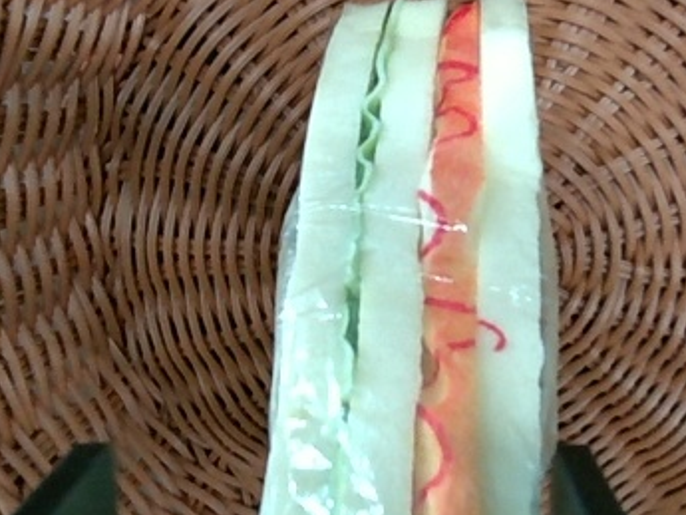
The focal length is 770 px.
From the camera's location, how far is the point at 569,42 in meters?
0.197

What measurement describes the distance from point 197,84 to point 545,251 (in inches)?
4.25

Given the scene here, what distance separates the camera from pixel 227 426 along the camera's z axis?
242 mm

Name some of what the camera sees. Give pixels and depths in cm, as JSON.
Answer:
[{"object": "basket", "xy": [74, 122], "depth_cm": 21.1}]

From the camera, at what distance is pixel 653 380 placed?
8.75 inches

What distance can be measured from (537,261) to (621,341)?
3.50 inches

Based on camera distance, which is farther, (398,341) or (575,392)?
(575,392)

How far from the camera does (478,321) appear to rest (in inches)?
5.58

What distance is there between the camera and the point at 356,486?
130 millimetres

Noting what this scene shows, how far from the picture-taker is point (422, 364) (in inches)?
5.44

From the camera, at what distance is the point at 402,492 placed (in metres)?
0.130

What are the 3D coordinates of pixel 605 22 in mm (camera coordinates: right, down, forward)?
(70, -62, 196)

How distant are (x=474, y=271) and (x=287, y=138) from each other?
0.285ft

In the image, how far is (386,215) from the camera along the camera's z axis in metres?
0.150

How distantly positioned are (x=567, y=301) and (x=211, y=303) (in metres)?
0.104

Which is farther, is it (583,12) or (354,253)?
(583,12)

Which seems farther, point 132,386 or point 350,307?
point 132,386

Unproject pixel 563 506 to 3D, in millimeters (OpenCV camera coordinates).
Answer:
(39, 44, 136)
